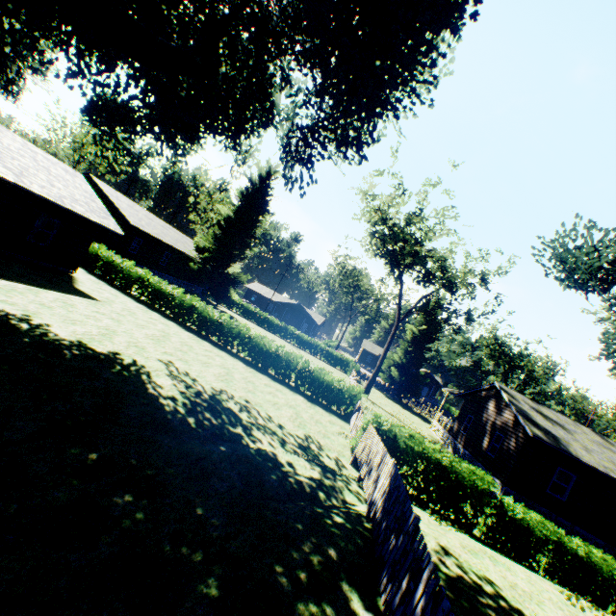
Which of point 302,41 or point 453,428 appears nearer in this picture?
point 302,41

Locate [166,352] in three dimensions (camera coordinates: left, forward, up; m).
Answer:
(6.35, 13.87, -2.02)

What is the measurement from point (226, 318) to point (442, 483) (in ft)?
51.7

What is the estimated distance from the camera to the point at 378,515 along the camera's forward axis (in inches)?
254

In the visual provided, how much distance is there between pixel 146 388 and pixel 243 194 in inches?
1328

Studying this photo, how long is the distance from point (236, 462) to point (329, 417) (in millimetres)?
10614

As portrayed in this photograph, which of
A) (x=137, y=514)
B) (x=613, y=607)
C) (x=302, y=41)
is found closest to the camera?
(x=137, y=514)

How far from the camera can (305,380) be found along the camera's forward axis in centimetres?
1981

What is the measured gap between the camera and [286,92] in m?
17.4

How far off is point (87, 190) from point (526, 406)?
3241 centimetres

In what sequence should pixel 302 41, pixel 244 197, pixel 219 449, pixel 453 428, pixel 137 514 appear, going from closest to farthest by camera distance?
pixel 137 514 → pixel 219 449 → pixel 302 41 → pixel 453 428 → pixel 244 197

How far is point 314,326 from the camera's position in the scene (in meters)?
75.6

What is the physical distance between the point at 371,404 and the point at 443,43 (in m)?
25.6

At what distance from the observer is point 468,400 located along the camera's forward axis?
27.2 meters

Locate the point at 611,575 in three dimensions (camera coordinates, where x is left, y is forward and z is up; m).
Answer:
(-10.35, 10.50, -9.11)

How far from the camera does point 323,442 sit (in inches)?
514

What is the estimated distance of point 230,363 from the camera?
694 inches

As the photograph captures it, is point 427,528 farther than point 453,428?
No

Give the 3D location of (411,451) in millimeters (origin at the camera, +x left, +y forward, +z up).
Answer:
(-4328, 12883, -6019)

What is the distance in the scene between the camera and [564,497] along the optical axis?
17.4 metres

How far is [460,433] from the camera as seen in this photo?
25.6m

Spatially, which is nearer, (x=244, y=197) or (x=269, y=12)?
(x=269, y=12)

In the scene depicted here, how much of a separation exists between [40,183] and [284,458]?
18.0 m
